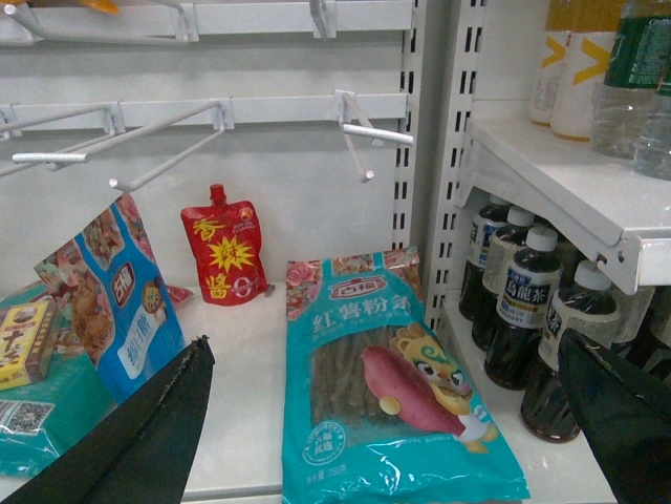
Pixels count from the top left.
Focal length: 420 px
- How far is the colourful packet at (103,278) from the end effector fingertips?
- Looks like 30.2 cm.
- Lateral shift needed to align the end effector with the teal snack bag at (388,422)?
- 3.2 cm right, approximately.
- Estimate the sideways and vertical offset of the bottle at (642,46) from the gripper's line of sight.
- Roughly 24.2 cm right and 4.7 cm up.
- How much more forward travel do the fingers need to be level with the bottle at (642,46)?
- 31.4 cm from the fingertips.
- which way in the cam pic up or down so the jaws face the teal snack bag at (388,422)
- Head down to aim at the teal snack bag at (388,422).
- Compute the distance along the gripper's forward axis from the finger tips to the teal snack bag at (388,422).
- Close to 17.4 cm.
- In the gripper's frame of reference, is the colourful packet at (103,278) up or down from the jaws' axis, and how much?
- The gripper's vertical error to the colourful packet at (103,278), expressed in its own frame, is 10.9 cm down.
